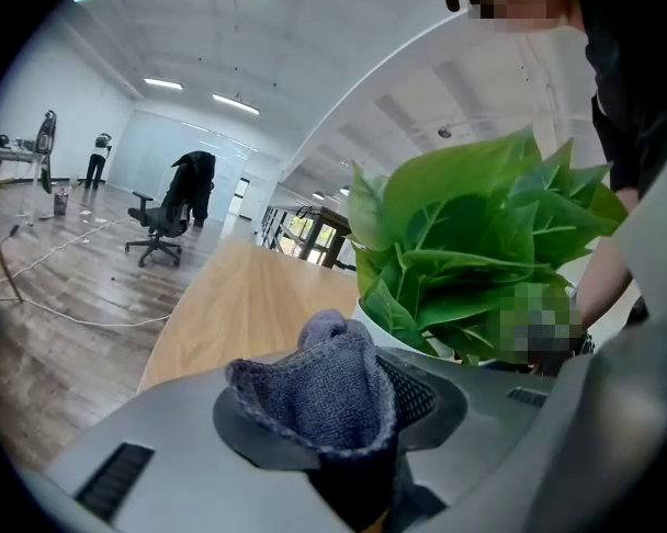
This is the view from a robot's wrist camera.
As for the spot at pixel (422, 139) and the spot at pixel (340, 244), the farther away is the spot at pixel (422, 139).
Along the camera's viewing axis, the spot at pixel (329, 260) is 0.9 metres out.
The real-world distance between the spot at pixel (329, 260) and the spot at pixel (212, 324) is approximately 0.8 metres.
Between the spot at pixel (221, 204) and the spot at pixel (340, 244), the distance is 4.8 metres.
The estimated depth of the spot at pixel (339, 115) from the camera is 1.5 metres.
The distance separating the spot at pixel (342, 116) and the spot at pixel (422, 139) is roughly 2.6 metres.
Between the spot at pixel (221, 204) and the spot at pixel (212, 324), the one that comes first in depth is the spot at pixel (212, 324).
